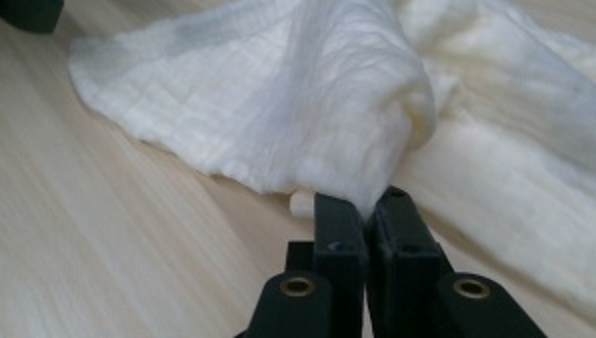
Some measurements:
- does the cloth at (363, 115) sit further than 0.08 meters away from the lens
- yes
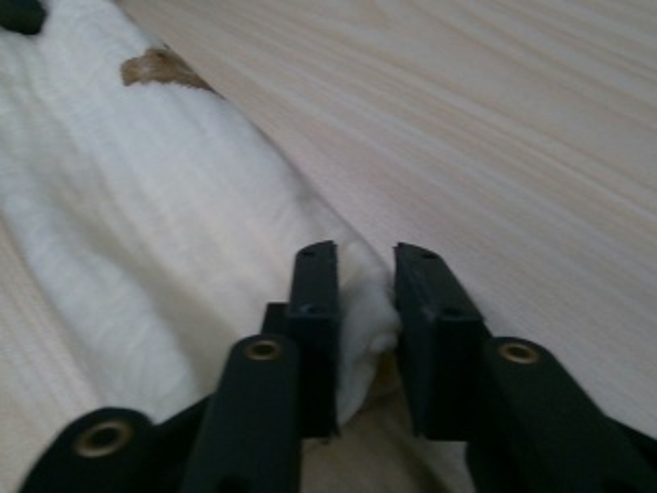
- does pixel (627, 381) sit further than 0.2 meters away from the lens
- no
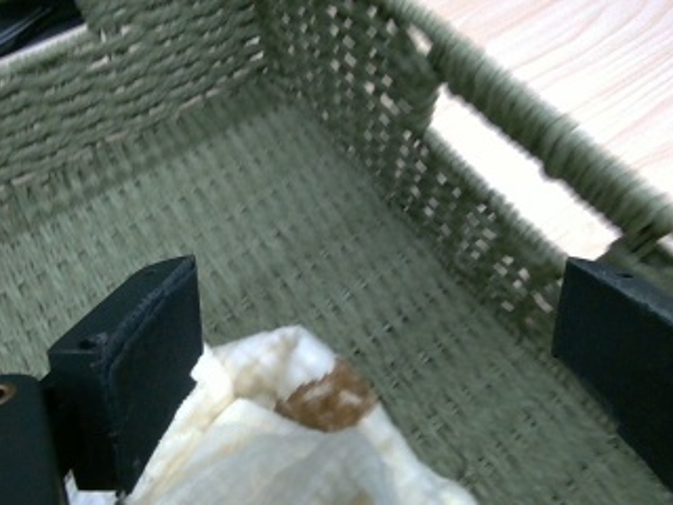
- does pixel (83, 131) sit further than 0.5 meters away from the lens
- no
